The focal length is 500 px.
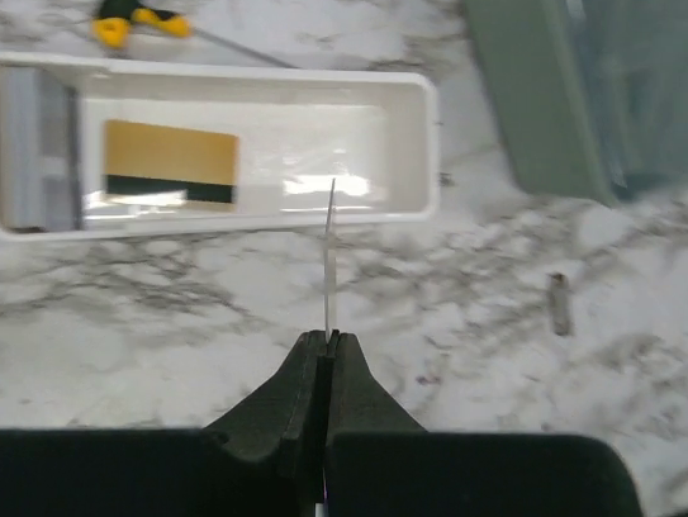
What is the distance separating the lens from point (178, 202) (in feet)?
1.128

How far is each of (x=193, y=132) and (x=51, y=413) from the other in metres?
0.214

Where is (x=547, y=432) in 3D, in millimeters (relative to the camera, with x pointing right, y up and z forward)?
(201, -171, 475)

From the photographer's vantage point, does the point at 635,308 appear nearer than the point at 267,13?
No

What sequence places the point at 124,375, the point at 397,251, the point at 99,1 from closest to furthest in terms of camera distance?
the point at 99,1 < the point at 124,375 < the point at 397,251

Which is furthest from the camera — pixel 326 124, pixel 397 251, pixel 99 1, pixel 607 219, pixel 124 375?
pixel 607 219

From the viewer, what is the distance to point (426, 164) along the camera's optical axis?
366mm

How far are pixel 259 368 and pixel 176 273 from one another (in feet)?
0.307

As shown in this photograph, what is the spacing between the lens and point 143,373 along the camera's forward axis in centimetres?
35.0

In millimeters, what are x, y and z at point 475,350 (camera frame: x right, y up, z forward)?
(118, -82, 440)

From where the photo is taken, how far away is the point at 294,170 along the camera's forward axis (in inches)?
14.58

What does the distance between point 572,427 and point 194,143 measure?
1.436 feet

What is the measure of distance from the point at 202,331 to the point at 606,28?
0.327 m

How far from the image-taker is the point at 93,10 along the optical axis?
0.325 metres

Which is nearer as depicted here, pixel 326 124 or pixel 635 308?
pixel 326 124

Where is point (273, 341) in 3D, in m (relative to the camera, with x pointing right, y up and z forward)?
(-0.054, -0.064, 0.379)

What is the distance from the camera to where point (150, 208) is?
339 mm

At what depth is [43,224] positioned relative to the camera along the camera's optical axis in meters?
0.304

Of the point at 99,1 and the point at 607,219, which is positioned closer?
the point at 99,1

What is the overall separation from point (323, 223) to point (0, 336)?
0.229 m

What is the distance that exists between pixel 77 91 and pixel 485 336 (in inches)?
14.40

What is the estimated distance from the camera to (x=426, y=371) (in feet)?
1.393

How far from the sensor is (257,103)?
1.170 feet
